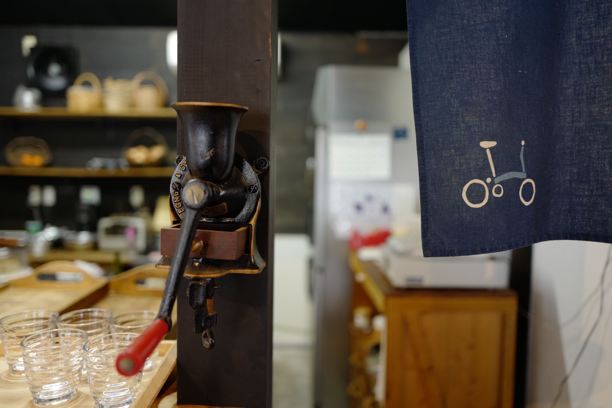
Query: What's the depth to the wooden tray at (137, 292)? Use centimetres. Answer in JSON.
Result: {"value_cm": 135.8}
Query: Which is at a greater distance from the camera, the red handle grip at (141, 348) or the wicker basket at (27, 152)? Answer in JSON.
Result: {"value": "wicker basket"}
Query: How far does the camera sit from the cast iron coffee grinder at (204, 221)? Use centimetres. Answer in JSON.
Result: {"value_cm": 79.5}
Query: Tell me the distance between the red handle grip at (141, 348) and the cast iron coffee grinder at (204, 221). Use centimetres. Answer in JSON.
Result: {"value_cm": 21.5}
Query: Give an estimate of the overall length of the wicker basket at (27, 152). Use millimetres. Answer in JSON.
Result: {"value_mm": 213}
